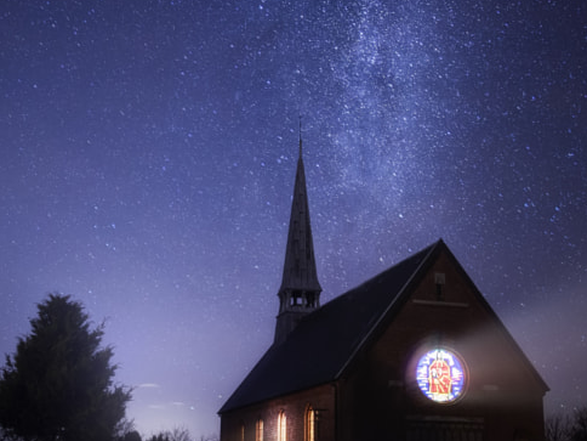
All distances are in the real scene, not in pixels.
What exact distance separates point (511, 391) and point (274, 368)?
16423 millimetres

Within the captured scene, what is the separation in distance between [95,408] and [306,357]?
1127 centimetres

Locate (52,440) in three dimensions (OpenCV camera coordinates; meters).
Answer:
(-10.59, 9.68, 33.77)

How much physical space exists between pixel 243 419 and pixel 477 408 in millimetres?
17679

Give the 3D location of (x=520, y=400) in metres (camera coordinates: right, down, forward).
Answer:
(9.51, 7.55, 33.42)

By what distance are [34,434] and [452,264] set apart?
1987 cm

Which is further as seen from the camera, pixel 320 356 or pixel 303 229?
pixel 303 229

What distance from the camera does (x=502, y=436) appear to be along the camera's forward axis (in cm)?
3256

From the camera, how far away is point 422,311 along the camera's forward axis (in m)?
33.8

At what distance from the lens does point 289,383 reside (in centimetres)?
3887

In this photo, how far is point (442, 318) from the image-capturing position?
34.0 metres

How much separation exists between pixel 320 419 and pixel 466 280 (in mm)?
8880

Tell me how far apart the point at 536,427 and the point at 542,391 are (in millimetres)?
1557

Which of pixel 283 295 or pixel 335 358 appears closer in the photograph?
pixel 335 358

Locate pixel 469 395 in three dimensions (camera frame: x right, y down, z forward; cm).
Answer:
(727, 723, 3278)

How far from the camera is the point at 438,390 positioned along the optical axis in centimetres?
3261

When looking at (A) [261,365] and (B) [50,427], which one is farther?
(A) [261,365]

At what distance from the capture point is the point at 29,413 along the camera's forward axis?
33.5 meters

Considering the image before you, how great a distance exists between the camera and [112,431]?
35.2m

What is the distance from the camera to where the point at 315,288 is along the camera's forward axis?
5468cm

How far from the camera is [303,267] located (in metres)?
55.4
